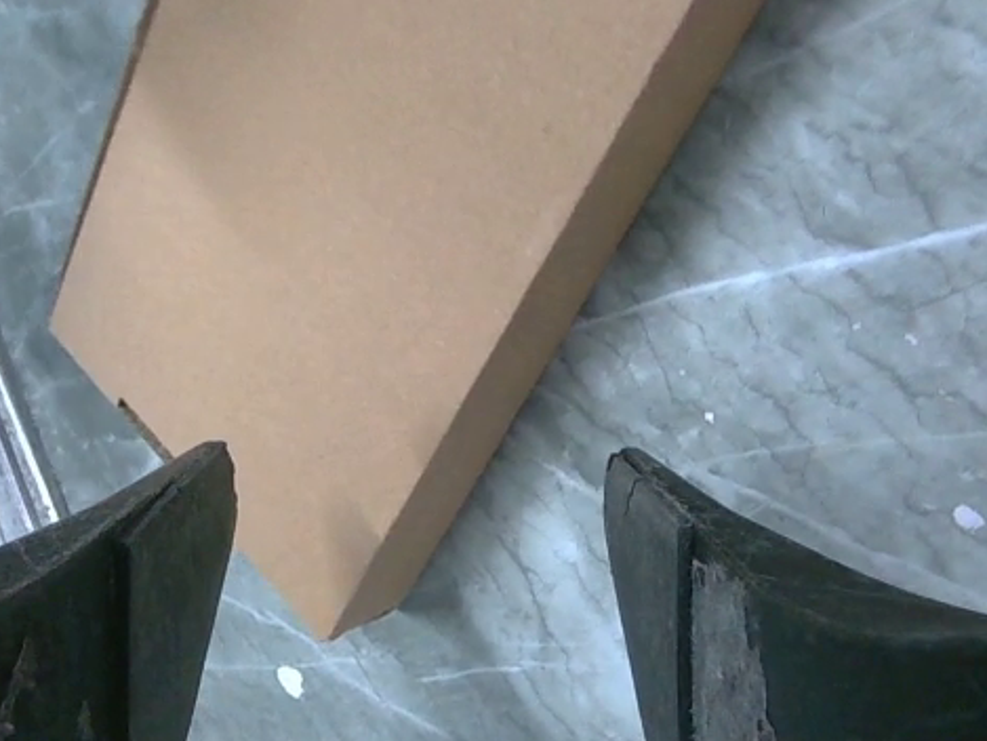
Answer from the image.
Q: L/R offset to the box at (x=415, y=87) from the tips?
A: 0.4 cm left
Q: how much further does the gripper need to advance to be level with the box
(A) 6.5 cm
(B) 28.5 cm
(C) 13.7 cm
A: A
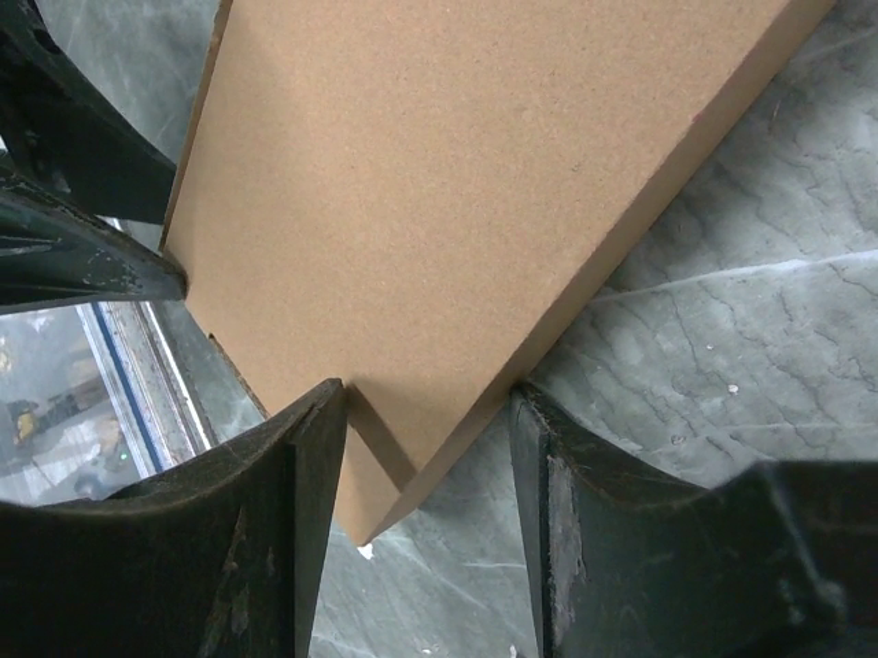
Q: L/R offset to the box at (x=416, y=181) from the tips?
A: 0.5 cm left
Q: how much further does the gripper need to advance to be level with the box
A: 2.2 cm
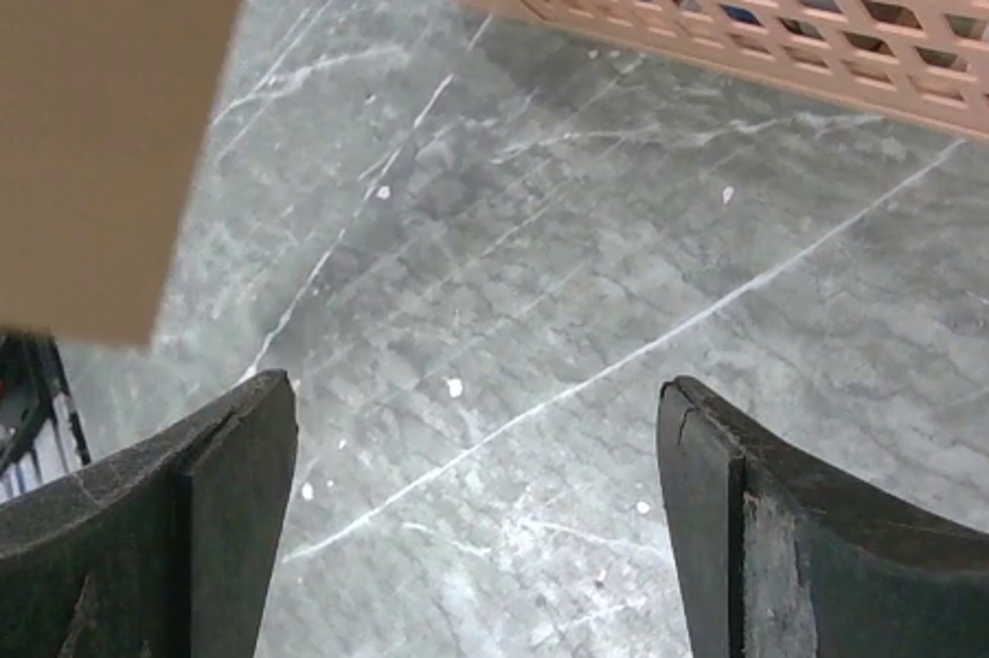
Q: L/R offset to the box at (x=3, y=187) from the tips?
(A) 19.1 cm right
(B) 19.1 cm left
A: B
Q: how much further does the gripper need to advance to be level with the box at (x=3, y=187)
(A) 15.4 cm
(B) 7.3 cm
(C) 3.5 cm
(D) 32.2 cm
A: A
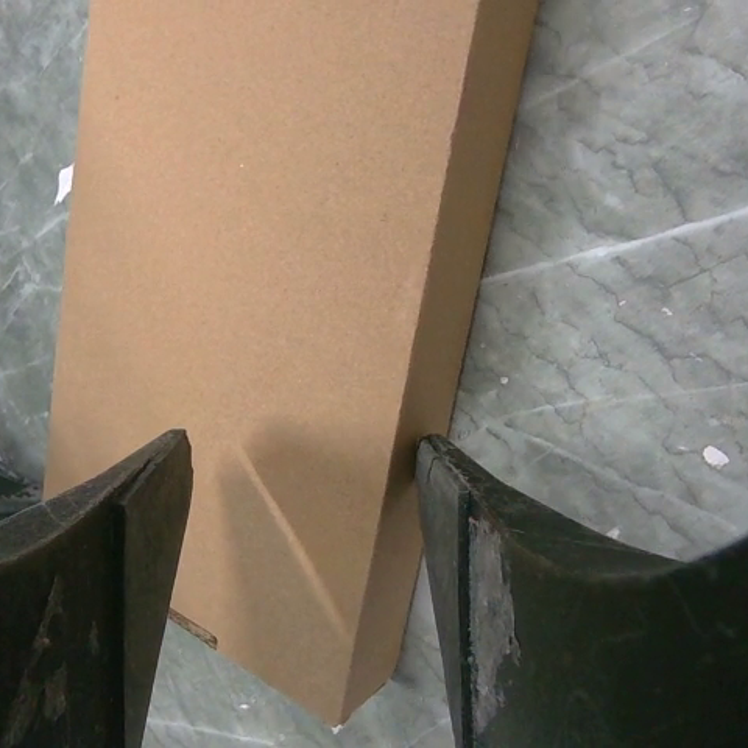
Q: L/R offset to the box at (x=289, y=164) from the tips?
A: 0.6 cm left
Q: how much further does the gripper need to advance to be level with the box
(A) 5.2 cm
(B) 2.7 cm
A: A
